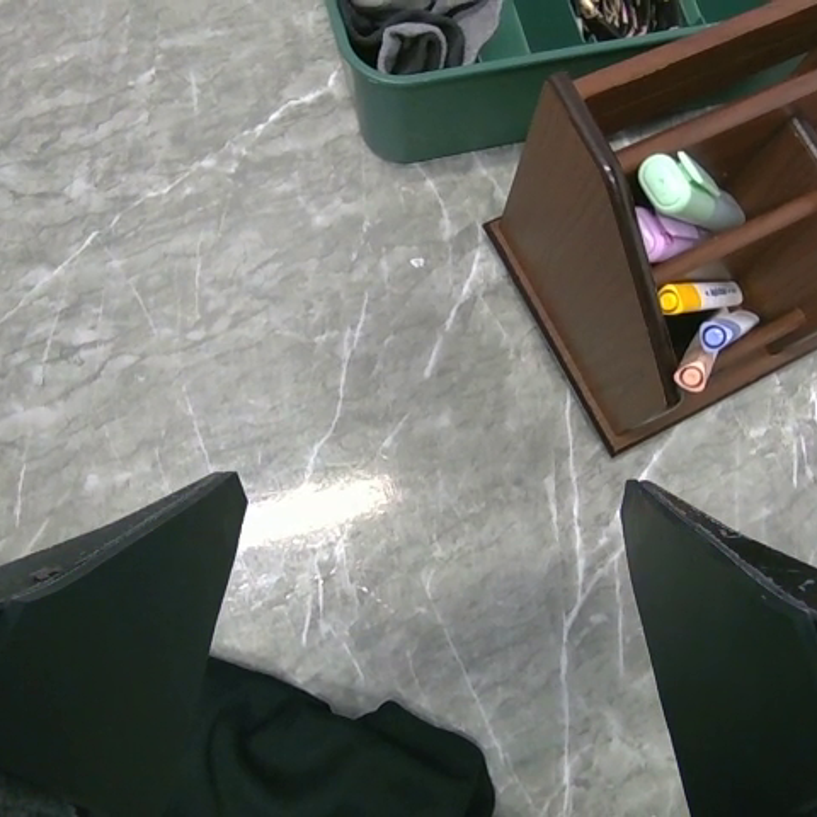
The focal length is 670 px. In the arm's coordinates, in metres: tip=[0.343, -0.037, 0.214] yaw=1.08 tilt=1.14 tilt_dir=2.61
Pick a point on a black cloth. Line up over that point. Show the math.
Black cloth: pixel (273, 753)
Spot straight below the gripper: (411, 544)
Error right in the picture ≈ -0.060 m
Error up in the picture ≈ -0.094 m
Picture right, in the arm's axes = (cos(yaw), sin(yaw)) = (cos(1.08), sin(1.08)) = (0.471, 0.882)
Picture up, in the arm's axes = (-sin(yaw), cos(yaw)) = (-0.882, 0.471)
Move = error right * picture right + error up * picture up = -0.060 * (0.471, 0.882) + (-0.094) * (-0.882, 0.471) = (0.055, -0.097) m
Target = tip + move = (0.343, -0.037) + (0.055, -0.097) = (0.398, -0.134) m
Distance to move = sqrt(0.055^2 + (-0.097)^2) = 0.112 m
Lined up before the move (within 0.02 m)? 0.112 >= 0.02, so no
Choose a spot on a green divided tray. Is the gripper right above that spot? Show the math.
Green divided tray: pixel (477, 106)
Spot straight below the gripper: (411, 544)
Error right in the picture ≈ 0.026 m
Error up in the picture ≈ 0.218 m
Picture right, in the arm's axes = (cos(yaw), sin(yaw)) = (cos(1.08), sin(1.08)) = (0.471, 0.882)
Picture up, in the arm's axes = (-sin(yaw), cos(yaw)) = (-0.882, 0.471)
Move = error right * picture right + error up * picture up = 0.026 * (0.471, 0.882) + 0.218 * (-0.882, 0.471) = (-0.180, 0.126) m
Target = tip + move = (0.343, -0.037) + (-0.180, 0.126) = (0.163, 0.089) m
Distance to move = sqrt((-0.180)^2 + 0.126^2) = 0.220 m
Lined up (within 0.02 m)? 0.220 >= 0.02, so no
